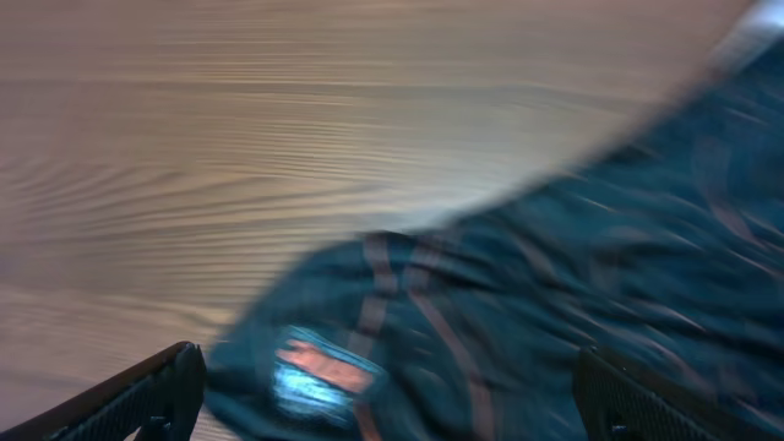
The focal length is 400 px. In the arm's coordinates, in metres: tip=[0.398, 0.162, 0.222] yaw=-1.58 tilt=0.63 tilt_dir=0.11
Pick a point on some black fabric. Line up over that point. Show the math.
Black fabric: pixel (625, 261)
Going straight down, the gripper lands at: (414, 318)
Offset right in the image: about 0.167 m
Offset up in the image: about 0.046 m
Image right, in the arm's axes = (cos(yaw), sin(yaw)) = (cos(-1.58), sin(-1.58)) = (-0.009, -1.000)
Image up, in the arm's axes = (-sin(yaw), cos(yaw)) = (1.000, -0.009)
Move = offset right * image right + offset up * image up = 0.167 * (-0.009, -1.000) + 0.046 * (1.000, -0.009) = (0.044, -0.167) m
New position = tip + move = (0.398, 0.162) + (0.044, -0.167) = (0.442, -0.005) m
Distance to move = sqrt(0.044^2 + (-0.167)^2) = 0.173 m
Lined up already (within 0.02 m)? 0.173 >= 0.02, so no
